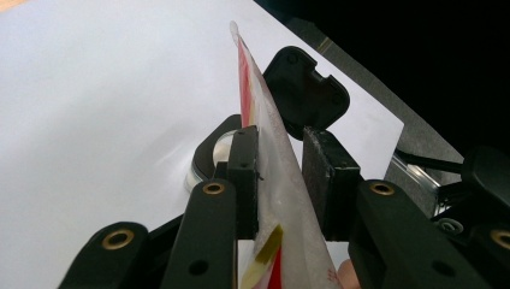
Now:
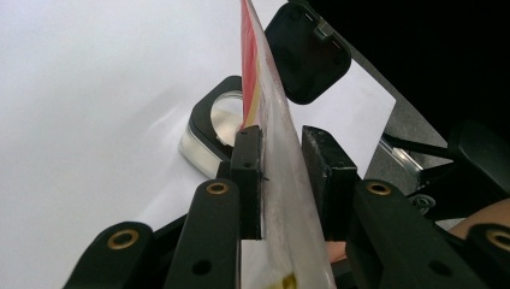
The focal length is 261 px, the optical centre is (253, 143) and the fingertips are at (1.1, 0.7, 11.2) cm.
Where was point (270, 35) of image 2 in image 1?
[269, 76]
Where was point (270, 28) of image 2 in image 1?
[269, 69]
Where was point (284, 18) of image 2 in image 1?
[282, 61]
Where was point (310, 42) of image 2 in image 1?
[309, 83]
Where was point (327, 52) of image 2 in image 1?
[326, 92]
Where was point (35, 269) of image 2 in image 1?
out of view
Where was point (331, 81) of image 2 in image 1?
[331, 119]
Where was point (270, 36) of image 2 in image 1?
[269, 77]
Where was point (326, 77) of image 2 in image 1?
[328, 115]
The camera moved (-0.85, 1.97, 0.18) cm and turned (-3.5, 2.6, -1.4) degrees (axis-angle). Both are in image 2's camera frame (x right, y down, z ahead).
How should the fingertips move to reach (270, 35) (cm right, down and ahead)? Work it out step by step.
Same point in image 1: (269, 76)
Lens distortion: small
Corrected for the turn = (269, 76) rotated by (3.5, -2.6, 1.4) degrees = (259, 59)
Parallax in y = 59 - 35 = 24 px
Pixels from centre = 59 - 143 = -84 px
Depth = (focal length · move down - pixels from centre · move ahead) / parallax = (261 · 1.97 - (-84) · 0.18) / 24 = (514.17 - (-15.12)) / 24 = 529.29 / 24 = 22.1 cm
Right of the camera = (x - centre x) · depth / focal length = (270 - 253) · 22.1 / 261 = 1.4 cm
Down from the camera = (y - centre y) · depth / focal length = (35 - 143) · 22.1 / 261 = -9.1 cm
From the fingertips = (right, down, depth) - fingertips = (1.4, -9.1, 22.1) - (1.1, 0.7, 11.2) = (0.3, -9.8, 10.9) cm
Would the fingertips close on that exact spot? no
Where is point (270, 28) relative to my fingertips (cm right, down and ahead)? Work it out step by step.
Same point in image 1: (269, 69)
Lens distortion: small
Corrected for the turn = (269, 69) rotated by (3.5, -2.6, 1.4) degrees = (259, 52)
Parallax in y = 52 - 28 = 24 px
Pixels from centre = 52 - 143 = -91 px
Depth = (focal length · move down - pixels from centre · move ahead) / parallax = (261 · 1.97 - (-91) · 0.18) / 24 = (514.17 - (-16.38)) / 24 = 530.55 / 24 = 22.1 cm
Right of the camera = (x - centre x) · depth / focal length = (270 - 253) · 22.1 / 261 = 1.4 cm
Down from the camera = (y - centre y) · depth / focal length = (28 - 143) · 22.1 / 261 = -9.7 cm
From the fingertips = (right, down, depth) - fingertips = (1.4, -9.7, 22.1) - (1.1, 0.7, 11.2) = (0.3, -10.4, 10.9) cm
Would the fingertips close on that exact spot? no
